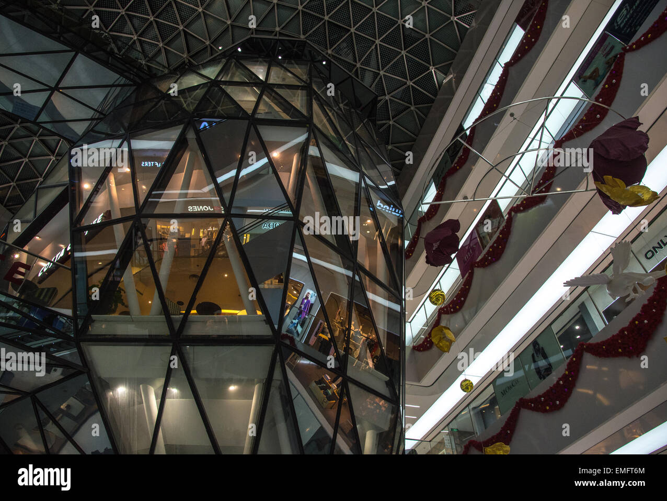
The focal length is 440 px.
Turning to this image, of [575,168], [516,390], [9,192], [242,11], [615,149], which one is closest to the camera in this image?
[615,149]

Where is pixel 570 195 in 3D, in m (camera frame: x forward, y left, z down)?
(11.47, -6.17, -1.44)

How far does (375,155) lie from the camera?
1459cm

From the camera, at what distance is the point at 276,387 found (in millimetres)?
7933

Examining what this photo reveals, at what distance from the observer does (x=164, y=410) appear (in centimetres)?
760

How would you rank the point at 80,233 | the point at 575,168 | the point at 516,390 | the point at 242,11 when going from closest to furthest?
the point at 80,233
the point at 575,168
the point at 516,390
the point at 242,11

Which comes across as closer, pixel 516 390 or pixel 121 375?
pixel 121 375

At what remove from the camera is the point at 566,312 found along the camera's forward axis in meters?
13.8

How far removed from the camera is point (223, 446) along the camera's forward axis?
295 inches

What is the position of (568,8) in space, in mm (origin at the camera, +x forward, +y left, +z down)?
(12688, -6783, -6972)

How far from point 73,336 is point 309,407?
15.2 ft

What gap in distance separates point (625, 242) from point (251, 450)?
26.8 ft

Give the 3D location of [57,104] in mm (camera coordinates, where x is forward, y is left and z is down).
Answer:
(15056, 9495, -5013)

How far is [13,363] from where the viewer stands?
25.4ft

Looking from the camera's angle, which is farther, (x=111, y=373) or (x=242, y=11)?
(x=242, y=11)

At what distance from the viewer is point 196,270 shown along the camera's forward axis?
8.46 m

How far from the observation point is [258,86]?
39.0 feet

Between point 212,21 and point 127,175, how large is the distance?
35.8 ft

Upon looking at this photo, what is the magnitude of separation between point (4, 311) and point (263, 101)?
724 centimetres

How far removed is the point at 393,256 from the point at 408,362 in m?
8.25

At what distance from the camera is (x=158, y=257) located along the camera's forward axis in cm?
867

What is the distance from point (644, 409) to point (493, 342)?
7457 millimetres

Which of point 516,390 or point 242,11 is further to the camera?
point 242,11
